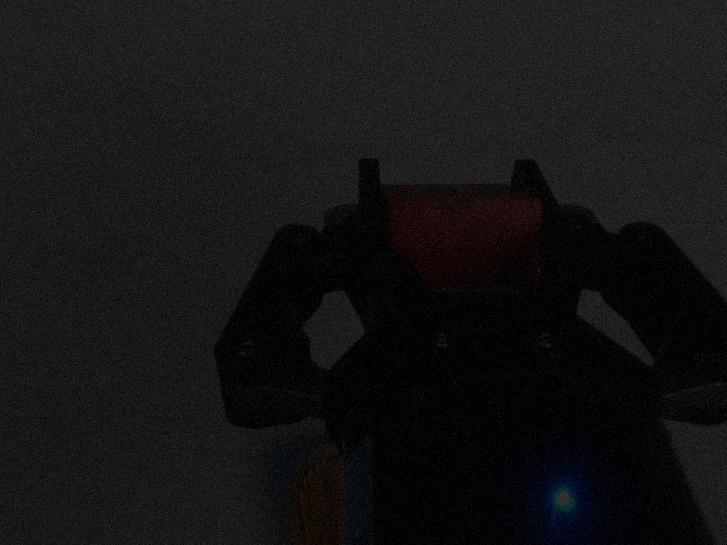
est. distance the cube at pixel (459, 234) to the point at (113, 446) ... 42.7 centimeters
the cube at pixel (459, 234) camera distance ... 19.0 centimeters
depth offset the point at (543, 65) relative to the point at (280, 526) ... -13.6 centimeters
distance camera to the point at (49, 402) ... 50.4 centimeters
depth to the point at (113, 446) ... 53.0 centimeters
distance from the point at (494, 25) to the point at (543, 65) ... 4.4 centimeters
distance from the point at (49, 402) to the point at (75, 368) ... 3.5 centimeters
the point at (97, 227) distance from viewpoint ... 45.4 centimeters
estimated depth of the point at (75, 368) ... 49.6 centimeters
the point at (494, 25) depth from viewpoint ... 44.4 centimeters
